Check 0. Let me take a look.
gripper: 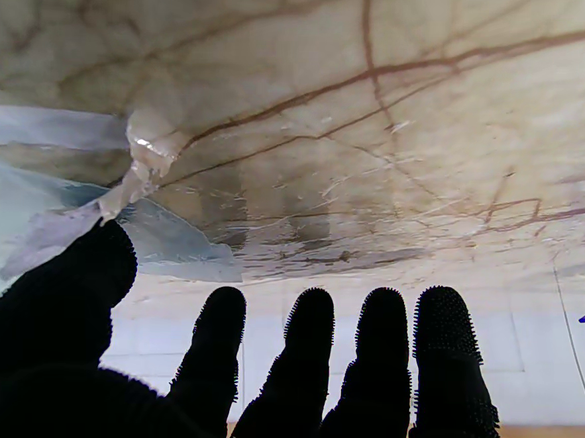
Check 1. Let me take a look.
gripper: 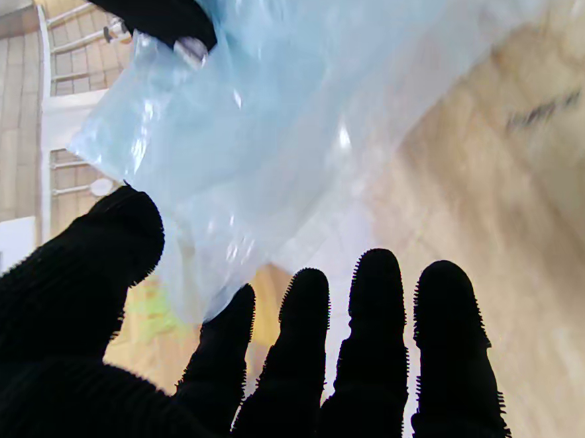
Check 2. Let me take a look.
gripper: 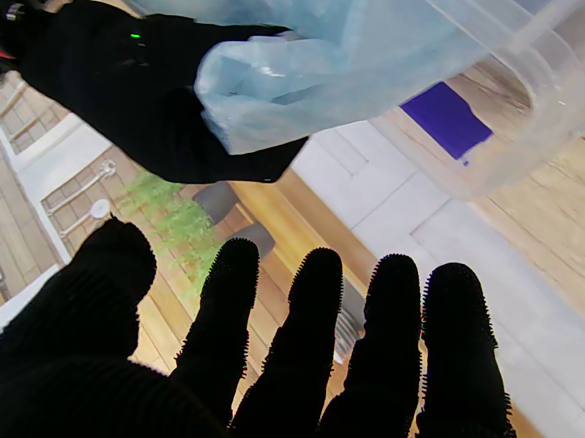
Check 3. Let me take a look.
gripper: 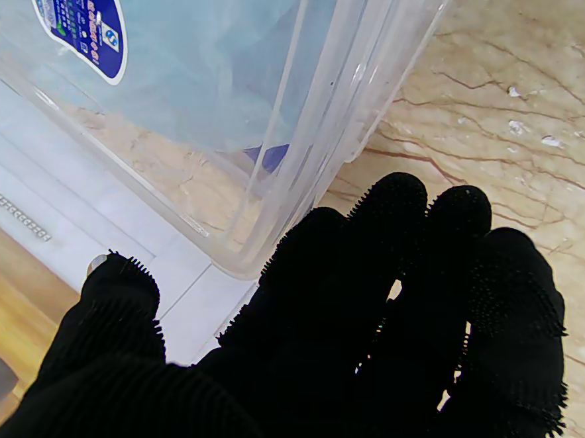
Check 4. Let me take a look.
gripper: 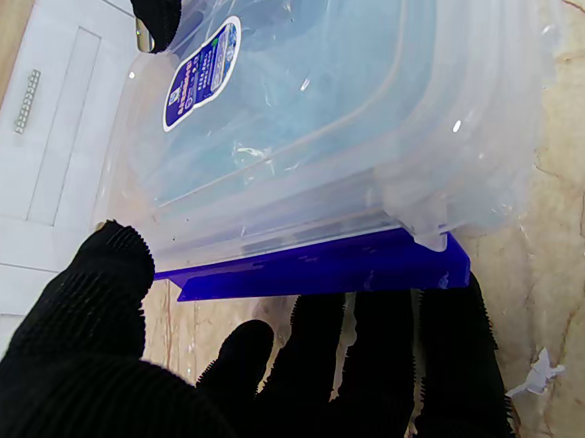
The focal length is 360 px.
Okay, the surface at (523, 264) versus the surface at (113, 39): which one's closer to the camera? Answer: Checking the surface at (523, 264) against the surface at (113, 39), the one with less depth is the surface at (523, 264).
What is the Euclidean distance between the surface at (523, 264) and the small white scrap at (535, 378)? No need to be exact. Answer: The surface at (523, 264) and the small white scrap at (535, 378) sit about 34 millimeters from each other.
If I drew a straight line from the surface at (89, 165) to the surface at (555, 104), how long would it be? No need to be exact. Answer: The distance of the surface at (89, 165) from the surface at (555, 104) is about 445 millimeters.
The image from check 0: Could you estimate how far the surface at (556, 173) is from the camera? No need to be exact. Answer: The surface at (556, 173) is at a depth of 89 millimeters.
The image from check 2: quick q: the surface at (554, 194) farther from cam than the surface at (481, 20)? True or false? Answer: true
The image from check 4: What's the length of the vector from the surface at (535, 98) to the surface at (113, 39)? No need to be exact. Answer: Taking depth into account, the surface at (535, 98) and the surface at (113, 39) are 496 millimeters apart.
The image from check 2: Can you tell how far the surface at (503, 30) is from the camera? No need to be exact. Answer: Looking through the camera, the surface at (503, 30) is about 105 millimeters away.
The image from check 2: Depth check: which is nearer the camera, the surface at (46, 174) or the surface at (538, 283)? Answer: Of the surface at (46, 174) and the surface at (538, 283), the camera is closer to the surface at (538, 283).
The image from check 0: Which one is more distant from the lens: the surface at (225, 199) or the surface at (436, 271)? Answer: Seen from the camera, of the surface at (225, 199) and the surface at (436, 271) the further one is the surface at (436, 271).
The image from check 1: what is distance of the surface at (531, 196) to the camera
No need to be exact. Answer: The camera is separated from the surface at (531, 196) by 180 millimeters.
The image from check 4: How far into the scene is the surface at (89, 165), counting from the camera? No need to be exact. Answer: Relative to the camera, the surface at (89, 165) sits at a depth of 421 millimeters.
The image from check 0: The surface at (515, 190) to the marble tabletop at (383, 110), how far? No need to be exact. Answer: As the crow flies, the surface at (515, 190) to the marble tabletop at (383, 110) is 55 millimeters.
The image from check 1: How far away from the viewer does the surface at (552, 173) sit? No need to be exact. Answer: The range from the camera to the surface at (552, 173) is 163 millimeters.
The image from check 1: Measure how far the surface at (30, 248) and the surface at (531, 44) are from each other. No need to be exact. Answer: The surface at (30, 248) and the surface at (531, 44) sit about 566 millimeters from each other.
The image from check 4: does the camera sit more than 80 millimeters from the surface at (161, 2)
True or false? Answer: true
